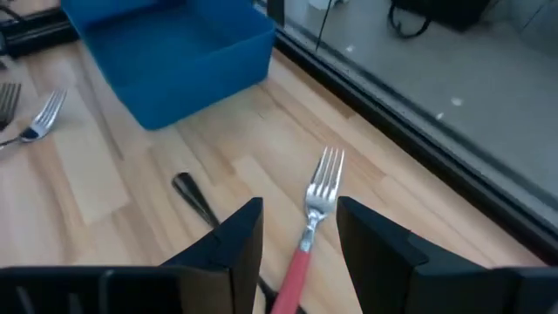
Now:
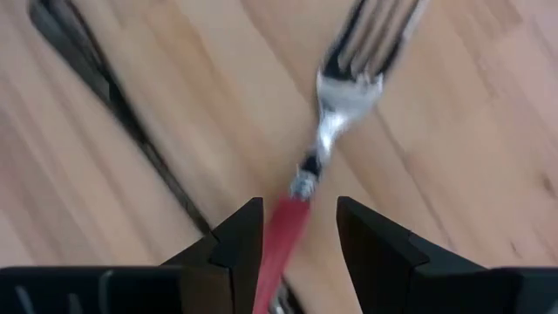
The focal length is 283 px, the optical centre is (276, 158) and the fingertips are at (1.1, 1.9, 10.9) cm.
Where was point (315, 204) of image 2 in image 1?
[312, 258]
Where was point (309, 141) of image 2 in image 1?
[304, 228]
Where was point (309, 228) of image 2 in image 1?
[312, 271]
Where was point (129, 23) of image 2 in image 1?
[217, 184]
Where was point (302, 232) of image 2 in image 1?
[308, 272]
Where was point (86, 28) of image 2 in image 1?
[197, 187]
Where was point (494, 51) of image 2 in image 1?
[379, 185]
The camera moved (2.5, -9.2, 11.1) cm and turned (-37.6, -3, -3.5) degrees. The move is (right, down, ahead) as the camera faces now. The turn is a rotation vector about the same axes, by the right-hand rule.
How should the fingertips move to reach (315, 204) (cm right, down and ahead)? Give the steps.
Same point in image 1: (312, 258)
Lens distortion: small
Corrected for the turn = (312, 258) rotated by (37.6, 3, 3.5) degrees = (327, 68)
Disparity in y = 68 - 204 = -136 px
Pixels from centre = 68 - 158 = -90 px
Depth = (focal length × move down - pixels from centre × move ahead) / disparity = (283 × (-9.2) - (-90) × 11.1) / (-136) = (-2603.6 - (-999)) / (-136) = -1604.6 / (-136) = 11.8 cm
Right of the camera = (x - centre x) × depth / focal length = (315 - 276) × 11.8 / 283 = 1.6 cm
Down from the camera = (y - centre y) × depth / focal length = (204 - 158) × 11.8 / 283 = 1.9 cm
From the fingertips = (right, down, depth) - fingertips = (1.6, 1.9, 11.8) - (1.1, 1.9, 10.9) = (0.5, 0.0, 0.9) cm
Between the fingers? maybe
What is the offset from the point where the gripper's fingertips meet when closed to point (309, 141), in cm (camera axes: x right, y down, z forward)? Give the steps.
Same point in image 1: (304, 228)
Lens distortion: small
Corrected for the turn = (304, 228) rotated by (37.6, 3, 3.5) degrees = (323, 36)
Disparity in y = 36 - 141 = -105 px
Pixels from centre = 36 - 158 = -122 px
Depth = (focal length × move down - pixels from centre × move ahead) / disparity = (283 × (-9.2) - (-122) × 11.1) / (-105) = (-2603.6 - (-1354.2)) / (-105) = -1249.4 / (-105) = 11.9 cm
Right of the camera = (x - centre x) × depth / focal length = (309 - 276) × 11.9 / 283 = 1.4 cm
Down from the camera = (y - centre y) × depth / focal length = (141 - 158) × 11.9 / 283 = -0.7 cm
From the fingertips = (right, down, depth) - fingertips = (1.4, -0.7, 11.9) - (1.1, 1.9, 10.9) = (0.3, -2.6, 1.0) cm
Between the fingers? no
